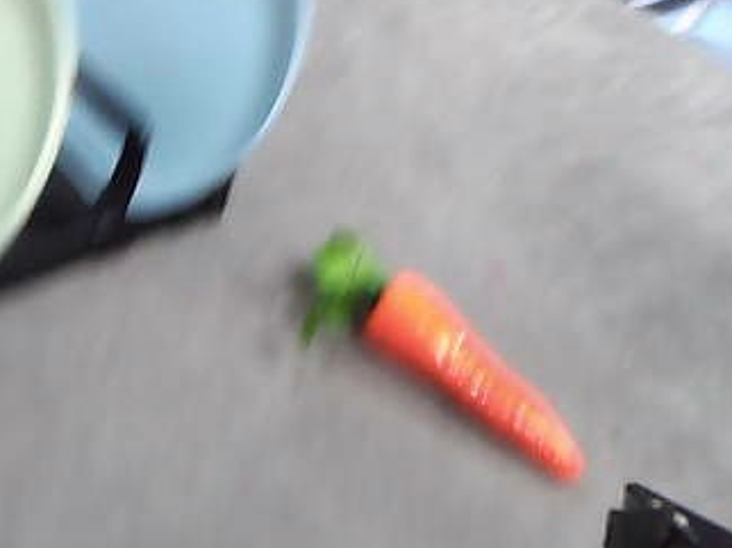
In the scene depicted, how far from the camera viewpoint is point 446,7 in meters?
0.895

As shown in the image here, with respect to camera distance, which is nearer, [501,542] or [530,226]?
[501,542]

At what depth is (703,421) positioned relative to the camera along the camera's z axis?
1.958 ft

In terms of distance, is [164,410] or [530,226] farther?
[530,226]

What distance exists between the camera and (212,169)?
536 mm

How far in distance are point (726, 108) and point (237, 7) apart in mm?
511

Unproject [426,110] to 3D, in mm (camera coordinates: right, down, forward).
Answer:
(43, -119, 762)

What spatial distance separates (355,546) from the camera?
46.1cm

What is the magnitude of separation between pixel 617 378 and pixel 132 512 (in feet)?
0.979

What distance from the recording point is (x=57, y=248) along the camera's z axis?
0.531 m

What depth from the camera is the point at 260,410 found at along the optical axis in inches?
19.83

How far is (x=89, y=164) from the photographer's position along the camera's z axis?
55.7 cm

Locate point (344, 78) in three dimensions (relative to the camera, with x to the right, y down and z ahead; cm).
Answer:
(-1.6, -14.3, 76.2)

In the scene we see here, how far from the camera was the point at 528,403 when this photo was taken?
539 mm

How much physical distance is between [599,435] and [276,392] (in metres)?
0.178

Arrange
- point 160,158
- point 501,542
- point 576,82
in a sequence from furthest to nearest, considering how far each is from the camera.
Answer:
point 576,82
point 160,158
point 501,542

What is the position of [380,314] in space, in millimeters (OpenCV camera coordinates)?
(8, 22, 547)

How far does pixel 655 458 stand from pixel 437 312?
14.0 cm

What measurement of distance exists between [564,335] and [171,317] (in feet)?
0.768

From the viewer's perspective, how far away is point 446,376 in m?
0.541

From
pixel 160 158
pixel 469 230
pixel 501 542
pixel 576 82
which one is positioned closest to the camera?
pixel 501 542

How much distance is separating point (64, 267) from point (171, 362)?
84 mm

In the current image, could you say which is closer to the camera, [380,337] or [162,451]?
[162,451]
